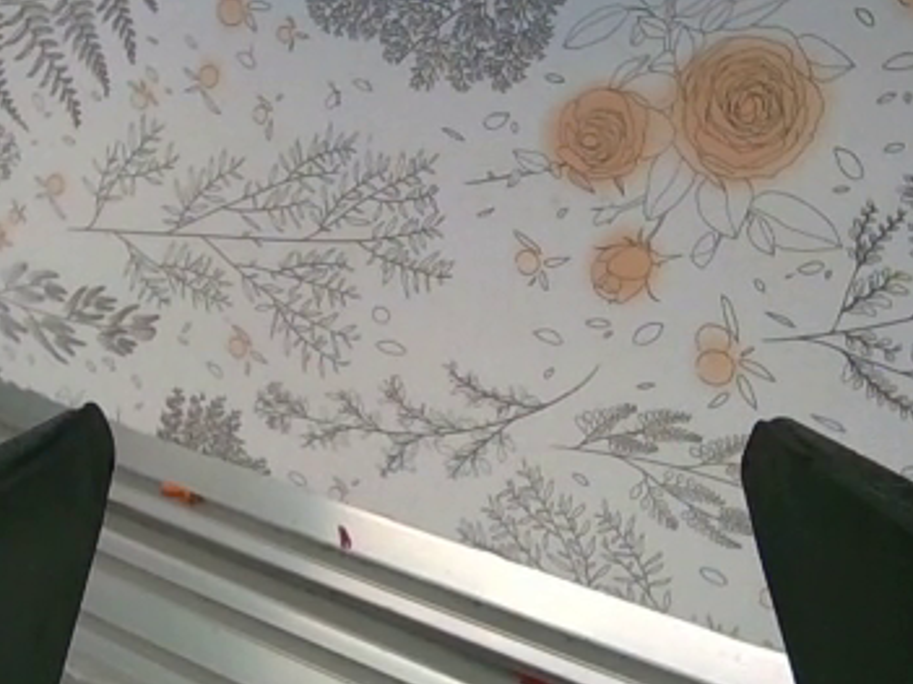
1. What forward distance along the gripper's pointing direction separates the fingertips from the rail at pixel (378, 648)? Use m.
Something like 0.057 m.
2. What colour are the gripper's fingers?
The gripper's fingers are black.
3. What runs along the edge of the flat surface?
Grooved, silvery metal framing
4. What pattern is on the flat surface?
It has line drawings of flowers, leafy sprigs and scattered leaves.
